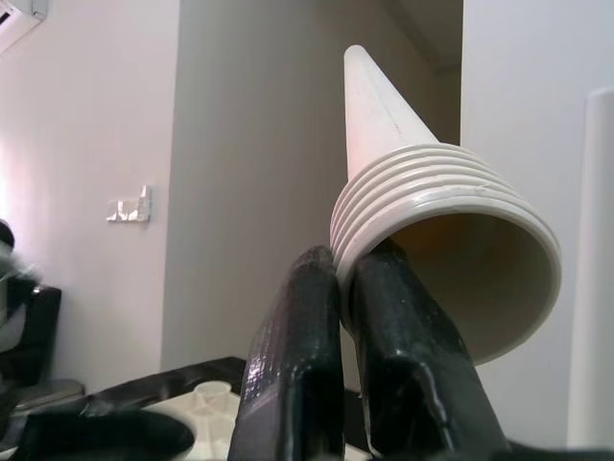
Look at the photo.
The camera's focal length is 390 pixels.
Q: Could you figure out which of the spot at (181,94) and the spot at (243,401) is farther away? Answer in a sentence.
A: It's the spot at (181,94).
Q: Who is nearer to the camera, the spot at (320,272) or the spot at (176,252)? Tell me briefly.
A: Should be the spot at (320,272).
Q: Where along the depth axis is the spot at (343,244), counting from the camera, in inches? Answer in a sentence.
A: That's 3.4 inches.
Q: I want to know how far the spot at (329,254) is from the camera. (Unit: inches) Tell me briefly.
A: Roughly 3.5 inches from the viewpoint.
Q: Could you estimate how far the spot at (349,208) is from the camera, in inches? Answer in a sentence.
A: The spot at (349,208) sits about 3.7 inches away.
Q: Calculate the distance from the spot at (176,252) to the spot at (181,94). (Unit: inches) Tell me briefly.
A: Somewhere around 14.7 inches.
Q: Estimate the real-world distance between the spot at (243,401) and the spot at (329,254). (Unit: inches) Tell me briefly.
A: Around 1.5 inches.
